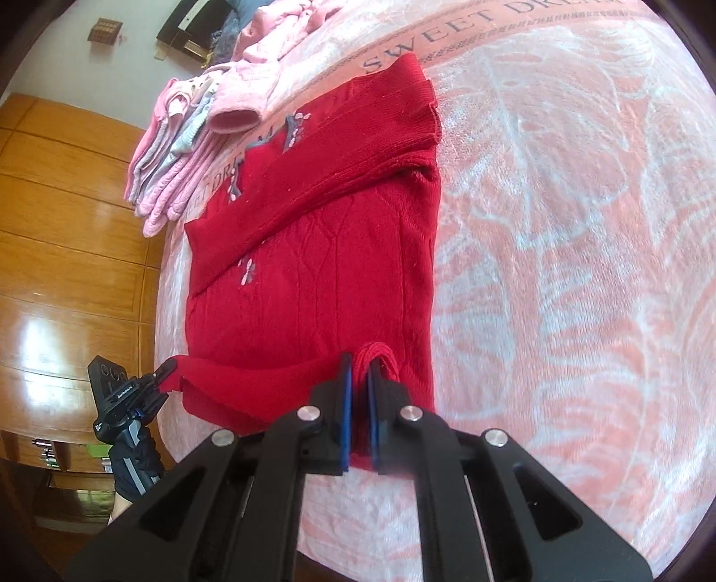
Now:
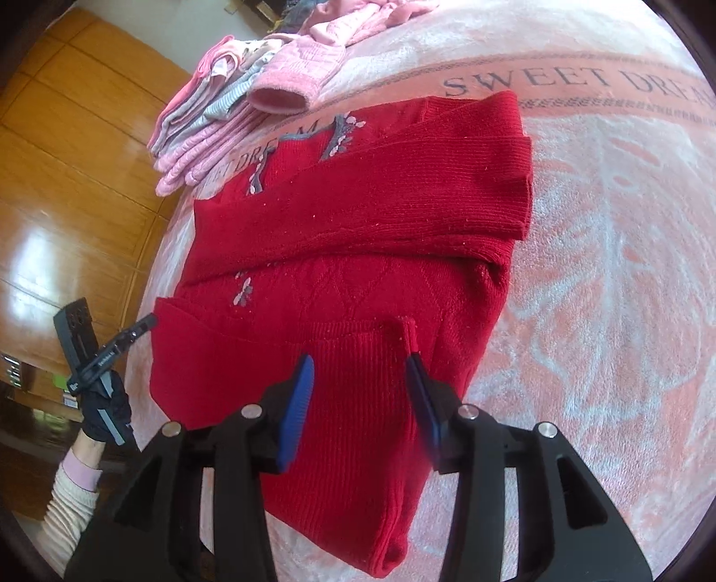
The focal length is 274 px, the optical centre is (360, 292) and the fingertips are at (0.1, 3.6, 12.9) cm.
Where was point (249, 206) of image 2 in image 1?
[234, 208]
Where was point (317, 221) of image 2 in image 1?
[292, 191]
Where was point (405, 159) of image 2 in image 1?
[345, 126]
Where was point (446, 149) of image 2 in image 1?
[372, 109]
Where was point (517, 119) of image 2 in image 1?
[418, 70]
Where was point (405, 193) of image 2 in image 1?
[350, 147]
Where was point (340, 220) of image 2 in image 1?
[309, 182]
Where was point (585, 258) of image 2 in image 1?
[493, 141]
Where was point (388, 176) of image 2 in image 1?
[336, 141]
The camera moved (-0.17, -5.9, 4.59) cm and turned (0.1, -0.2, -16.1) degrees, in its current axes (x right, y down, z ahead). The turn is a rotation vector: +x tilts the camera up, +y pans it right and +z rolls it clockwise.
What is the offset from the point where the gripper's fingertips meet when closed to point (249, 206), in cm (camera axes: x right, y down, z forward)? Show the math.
Match in image 1: (234, 208)
Lens distortion: too large to triangulate
Depth by eye ~ 30.5 cm
Right of the camera ~ -13.6 cm
Down from the camera ~ -10.6 cm
Offset = (right, down, depth) - fingertips = (-13.6, -10.6, 30.5) - (0.1, 3.6, 12.9) = (-13.7, -14.2, 17.6) cm
Would closing now pinch that exact spot? no
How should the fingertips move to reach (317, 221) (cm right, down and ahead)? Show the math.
Match in image 1: (292, 191)
Lens distortion: too large to triangulate
Depth by eye ~ 21.3 cm
Right of the camera ~ -3.4 cm
Down from the camera ~ -5.7 cm
Offset = (right, down, depth) - fingertips = (-3.4, -5.7, 21.3) - (0.1, 3.6, 12.9) = (-3.5, -9.3, 8.4) cm
Would closing now pinch that exact spot? no
